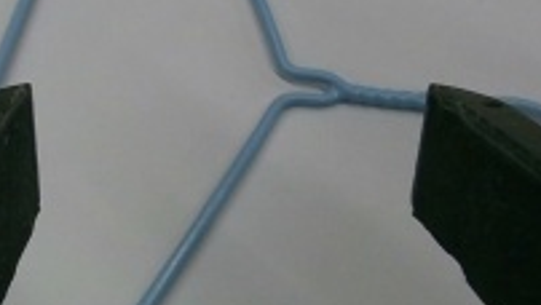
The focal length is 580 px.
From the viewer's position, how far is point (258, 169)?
18.4 cm

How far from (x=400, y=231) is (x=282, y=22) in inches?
3.22

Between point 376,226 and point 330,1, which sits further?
point 330,1

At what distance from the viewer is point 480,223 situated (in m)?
0.091

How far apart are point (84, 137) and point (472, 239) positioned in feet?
0.420

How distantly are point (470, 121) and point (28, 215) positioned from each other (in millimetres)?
69

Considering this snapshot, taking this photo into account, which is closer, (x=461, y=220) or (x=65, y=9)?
(x=461, y=220)

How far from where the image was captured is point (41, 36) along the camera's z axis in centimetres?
19.8

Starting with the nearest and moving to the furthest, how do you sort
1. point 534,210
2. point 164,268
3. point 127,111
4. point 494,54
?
1. point 534,210
2. point 164,268
3. point 127,111
4. point 494,54

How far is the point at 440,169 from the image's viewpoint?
0.325 feet

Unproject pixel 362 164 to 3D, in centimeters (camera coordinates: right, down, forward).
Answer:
(2.8, 0.3, 18.8)

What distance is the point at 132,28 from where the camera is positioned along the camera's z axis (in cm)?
20.3

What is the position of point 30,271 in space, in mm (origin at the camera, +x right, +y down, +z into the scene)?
(-69, 35, 163)

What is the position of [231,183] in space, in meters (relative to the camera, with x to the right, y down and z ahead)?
(-0.012, 0.009, 0.180)

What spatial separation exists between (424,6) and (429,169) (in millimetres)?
132

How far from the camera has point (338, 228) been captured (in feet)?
0.586

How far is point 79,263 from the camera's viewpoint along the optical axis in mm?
166

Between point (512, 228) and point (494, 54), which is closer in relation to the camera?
point (512, 228)

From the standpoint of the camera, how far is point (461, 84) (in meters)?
0.205

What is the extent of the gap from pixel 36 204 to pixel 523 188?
0.235ft

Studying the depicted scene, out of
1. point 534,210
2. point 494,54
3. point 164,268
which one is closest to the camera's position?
point 534,210

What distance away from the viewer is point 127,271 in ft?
0.547
